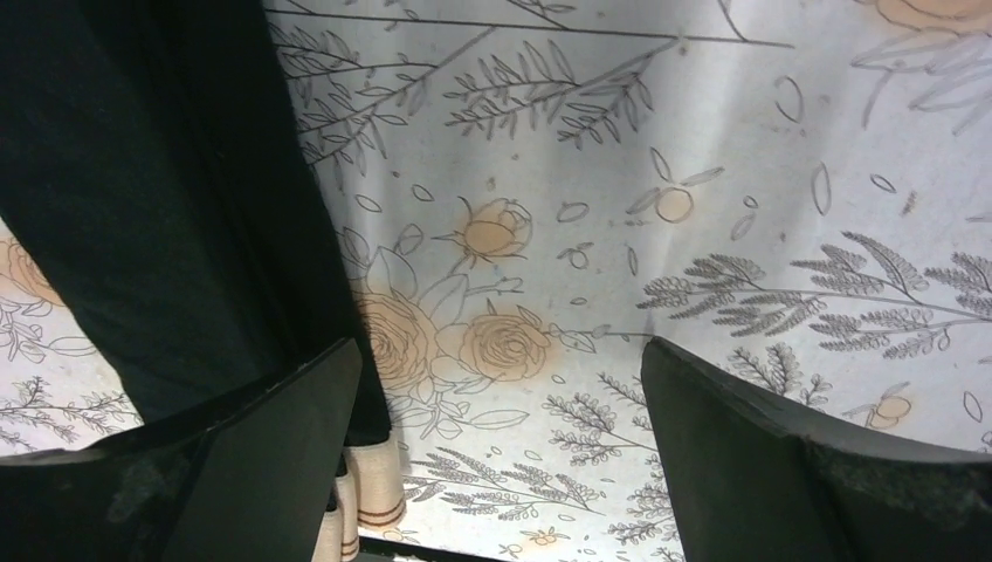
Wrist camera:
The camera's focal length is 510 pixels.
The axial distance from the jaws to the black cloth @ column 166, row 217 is 1.1 cm.
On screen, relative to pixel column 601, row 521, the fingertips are higher.
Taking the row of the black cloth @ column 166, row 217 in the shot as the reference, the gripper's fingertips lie below it.
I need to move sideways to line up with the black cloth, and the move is 8.2 cm left.
